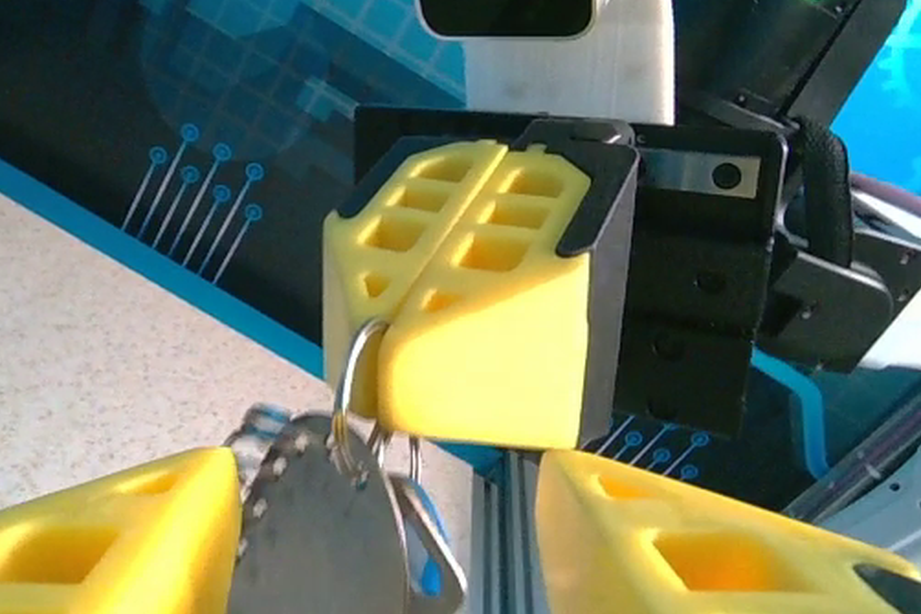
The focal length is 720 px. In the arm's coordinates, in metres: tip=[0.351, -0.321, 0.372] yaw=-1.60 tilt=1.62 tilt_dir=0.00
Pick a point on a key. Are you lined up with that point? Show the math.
Key: pixel (318, 583)
Where the gripper would land if lowered straight down: (334, 557)
Gap right in the image ≈ 0.001 m
Gap up in the image ≈ 0.000 m
Image right, in the arm's axes = (cos(yaw), sin(yaw)) = (cos(-1.60), sin(-1.60)) = (-0.029, -1.000)
Image up, in the arm's axes = (-sin(yaw), cos(yaw)) = (1.000, -0.029)
Move = gap right × image right + gap up × image up = 0.001 × (-0.029, -1.000) + 0.000 × (1.000, -0.029) = (0.000, -0.001) m
Goal = tip + move = (0.351, -0.321) + (0.000, -0.001) = (0.351, -0.322) m
Length of the move = √(0.000² + (-0.001)²) = 0.001 m
Lined up (within 0.02 m)? 0.001 < 0.02, so yes
